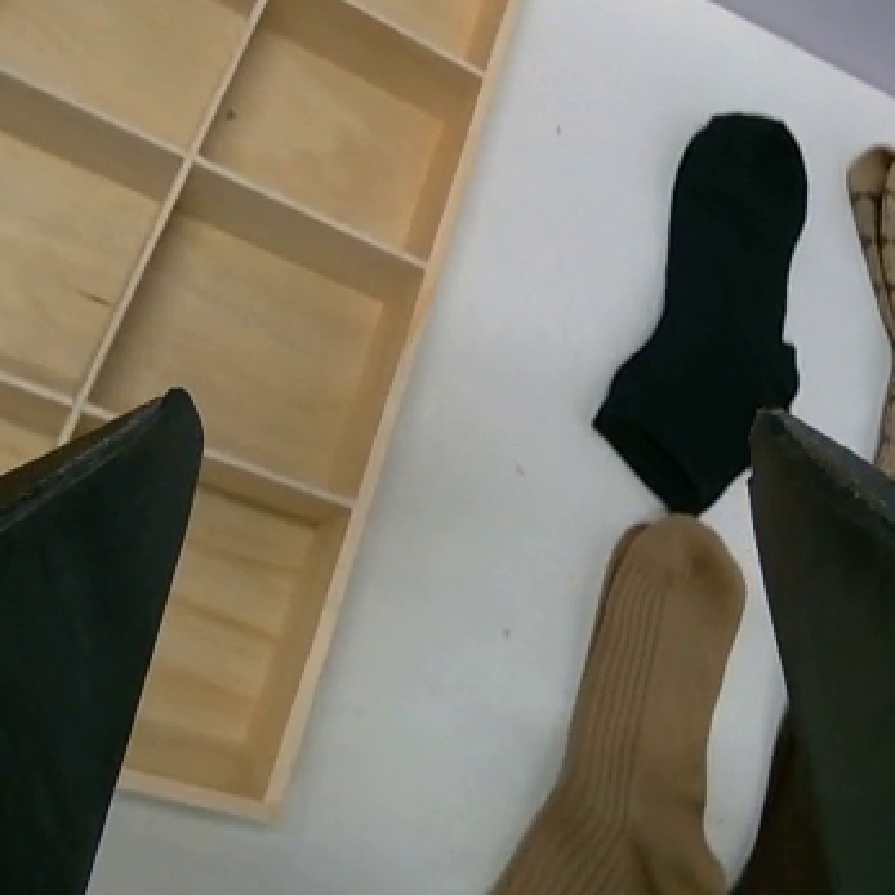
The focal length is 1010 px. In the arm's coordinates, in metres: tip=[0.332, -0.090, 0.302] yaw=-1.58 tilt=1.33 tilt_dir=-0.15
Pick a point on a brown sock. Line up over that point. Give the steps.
Brown sock: pixel (615, 849)
Where the gripper would land: (122, 612)
Error right in the image ≈ 0.220 m
Error up in the image ≈ -0.085 m
Image right, in the arm's axes = (cos(yaw), sin(yaw)) = (cos(-1.58), sin(-1.58)) = (-0.009, -1.000)
Image up, in the arm's axes = (-sin(yaw), cos(yaw)) = (1.000, -0.009)
Move = error right × image right + error up × image up = 0.220 × (-0.009, -1.000) + (-0.085) × (1.000, -0.009) = (-0.087, -0.219) m
Goal = tip + move = (0.332, -0.090) + (-0.087, -0.219) = (0.245, -0.309) m
Length of the move = √((-0.087)² + (-0.219)²) = 0.236 m
Lined up before the move (within 0.02 m)? 0.236 ≥ 0.02, so no
